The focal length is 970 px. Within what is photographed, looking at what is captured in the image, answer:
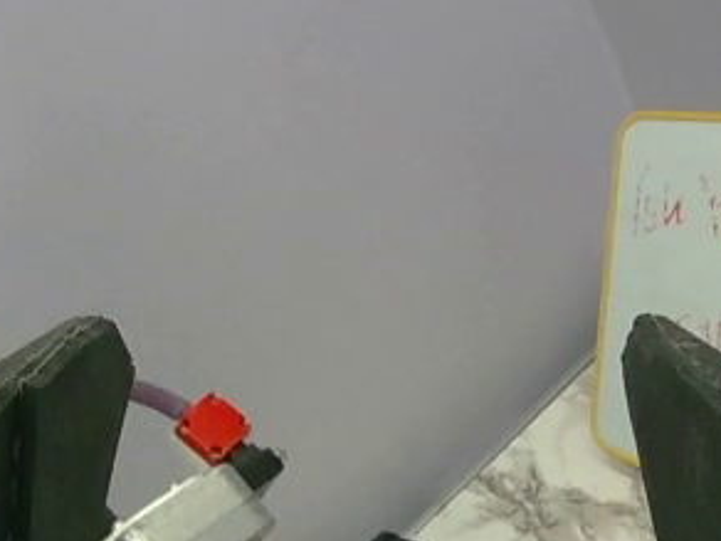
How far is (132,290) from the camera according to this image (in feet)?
2.405

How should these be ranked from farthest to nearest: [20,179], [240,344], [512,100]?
[512,100] > [240,344] > [20,179]

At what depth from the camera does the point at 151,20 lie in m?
0.700

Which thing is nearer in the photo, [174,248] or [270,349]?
[174,248]

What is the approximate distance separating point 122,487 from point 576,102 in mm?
537

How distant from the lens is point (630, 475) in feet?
2.600

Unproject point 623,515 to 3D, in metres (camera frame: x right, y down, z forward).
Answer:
(0.208, 0.192, 0.764)

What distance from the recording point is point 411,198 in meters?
0.846

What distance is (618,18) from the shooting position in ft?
2.931

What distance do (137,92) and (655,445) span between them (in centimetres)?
62.9

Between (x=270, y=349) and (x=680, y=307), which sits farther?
(x=270, y=349)

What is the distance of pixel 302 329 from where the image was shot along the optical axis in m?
0.814

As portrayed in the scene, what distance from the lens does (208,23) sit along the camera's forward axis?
72.2 cm

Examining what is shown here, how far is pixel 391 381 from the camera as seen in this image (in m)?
0.871

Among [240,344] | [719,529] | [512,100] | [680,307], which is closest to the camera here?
[719,529]

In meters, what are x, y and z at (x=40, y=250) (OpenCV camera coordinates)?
(-0.225, -0.015, 0.692)

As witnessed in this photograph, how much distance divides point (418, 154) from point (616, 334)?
227 mm

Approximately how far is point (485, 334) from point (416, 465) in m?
0.137

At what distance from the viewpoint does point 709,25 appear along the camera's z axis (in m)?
0.811

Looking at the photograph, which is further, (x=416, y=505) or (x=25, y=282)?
(x=416, y=505)

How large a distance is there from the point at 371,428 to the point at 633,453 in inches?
9.04

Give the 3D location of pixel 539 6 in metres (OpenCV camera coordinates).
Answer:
(0.166, -0.245, 0.878)

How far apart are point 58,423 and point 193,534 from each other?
156 mm
